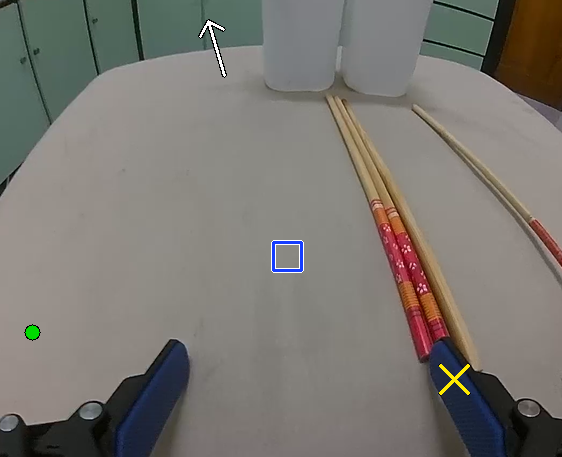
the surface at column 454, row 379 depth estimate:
8.5 cm.
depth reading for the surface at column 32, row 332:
12.2 cm.
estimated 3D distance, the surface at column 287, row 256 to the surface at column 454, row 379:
9.1 cm.
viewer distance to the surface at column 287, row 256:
15.2 cm.
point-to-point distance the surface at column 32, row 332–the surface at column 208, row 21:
193.8 cm.
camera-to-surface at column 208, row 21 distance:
158.7 cm.
